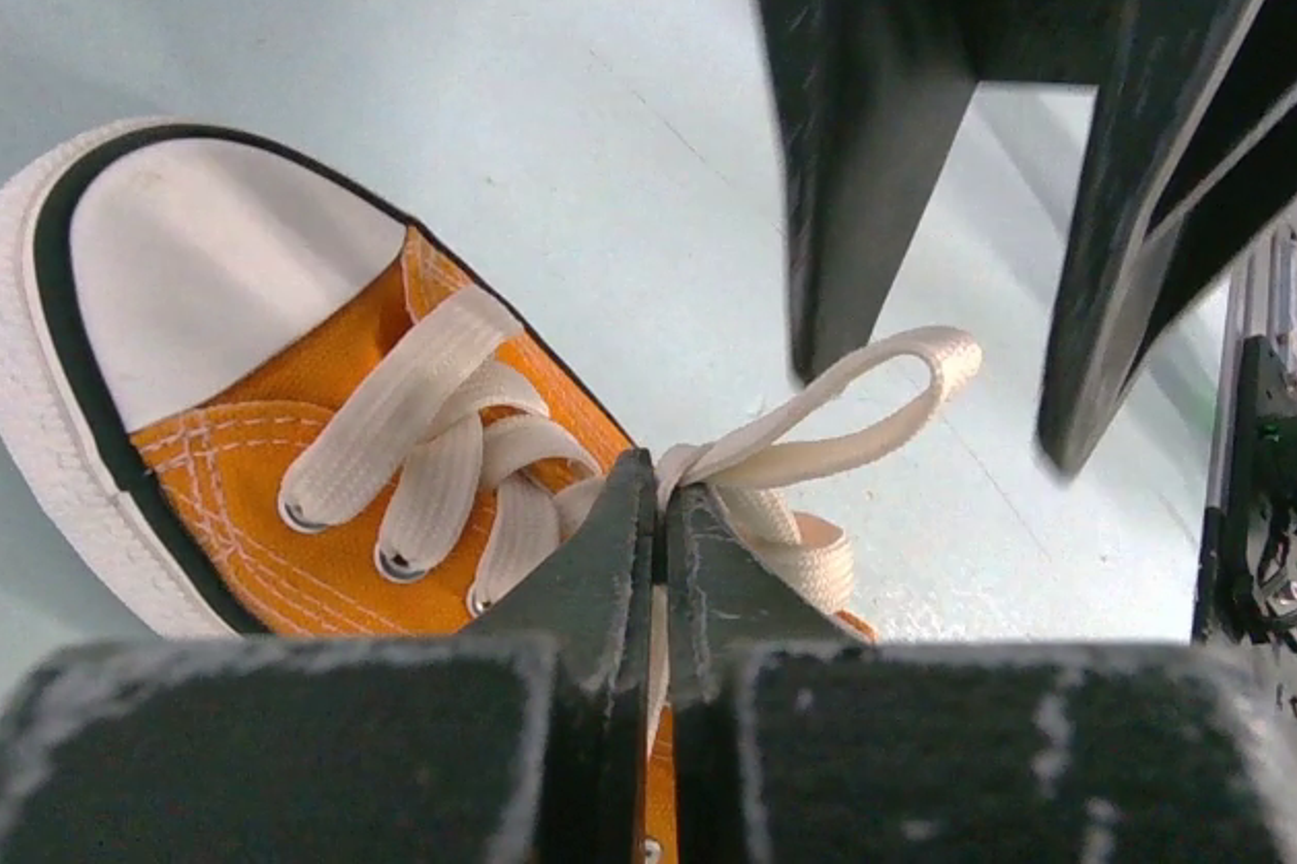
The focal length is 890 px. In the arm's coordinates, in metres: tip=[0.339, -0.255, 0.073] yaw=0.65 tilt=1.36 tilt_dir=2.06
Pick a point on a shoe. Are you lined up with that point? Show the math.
Shoe: at (242, 452)
Spot straight below the gripper: (663, 476)
Error right in the image ≈ -0.061 m
Error up in the image ≈ -0.001 m
Image right, in the arm's axes = (cos(yaw), sin(yaw)) = (cos(0.65), sin(0.65)) = (0.796, 0.605)
Image up, in the arm's axes = (-sin(yaw), cos(yaw)) = (-0.605, 0.796)
Move = error right × image right + error up × image up = -0.061 × (0.796, 0.605) + (-0.001) × (-0.605, 0.796) = (-0.048, -0.038) m
Target = tip + move = (0.339, -0.255) + (-0.048, -0.038) = (0.291, -0.293) m
Length of the move = √((-0.048)² + (-0.038)²) = 0.061 m
Lined up (within 0.02 m)? 0.061 ≥ 0.02, so no
